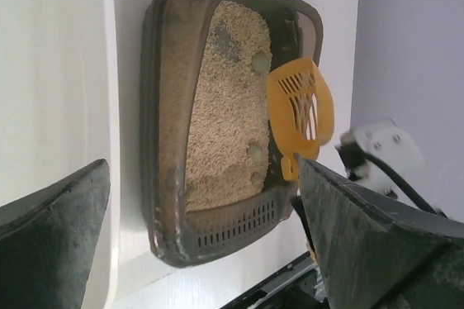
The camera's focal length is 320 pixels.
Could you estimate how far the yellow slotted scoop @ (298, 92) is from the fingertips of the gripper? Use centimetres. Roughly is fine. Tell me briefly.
approx 25 centimeters
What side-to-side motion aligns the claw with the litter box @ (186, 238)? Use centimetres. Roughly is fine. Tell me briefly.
Something like 2 centimeters left.
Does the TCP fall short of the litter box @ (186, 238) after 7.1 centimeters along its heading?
No
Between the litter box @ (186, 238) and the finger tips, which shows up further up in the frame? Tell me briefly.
In the frame, the finger tips appear further up.
